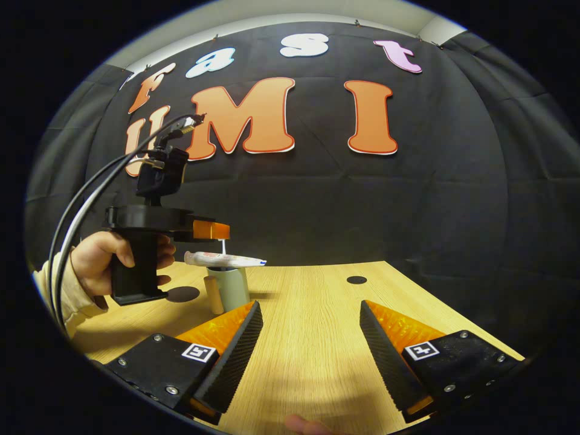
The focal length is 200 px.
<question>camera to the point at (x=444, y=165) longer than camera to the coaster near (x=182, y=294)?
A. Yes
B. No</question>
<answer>A</answer>
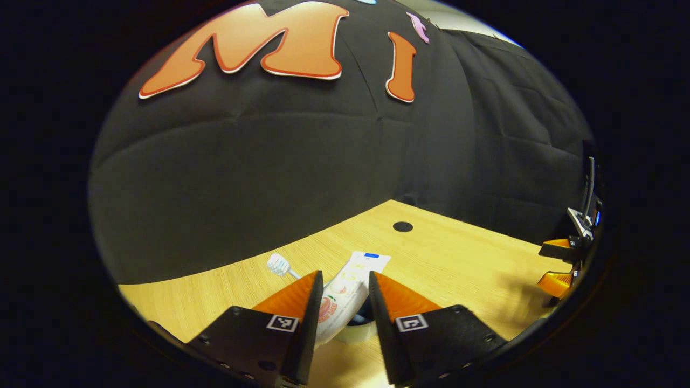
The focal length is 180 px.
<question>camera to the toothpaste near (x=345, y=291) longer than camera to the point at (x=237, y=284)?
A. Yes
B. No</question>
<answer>B</answer>
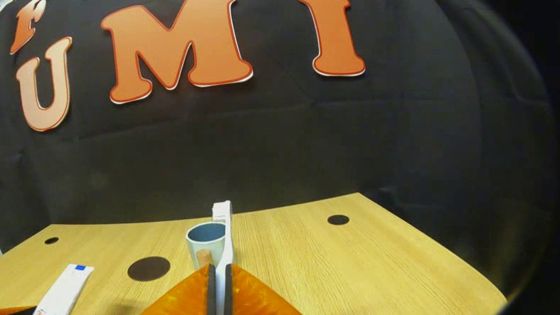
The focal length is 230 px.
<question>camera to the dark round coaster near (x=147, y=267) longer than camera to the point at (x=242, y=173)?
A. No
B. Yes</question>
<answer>A</answer>
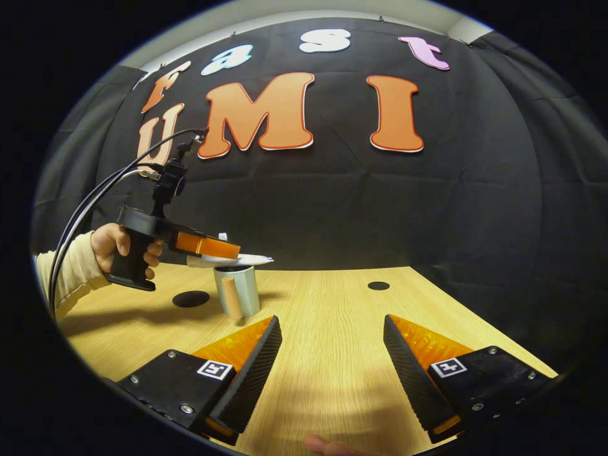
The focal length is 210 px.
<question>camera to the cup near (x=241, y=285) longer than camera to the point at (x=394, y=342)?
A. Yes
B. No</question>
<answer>A</answer>
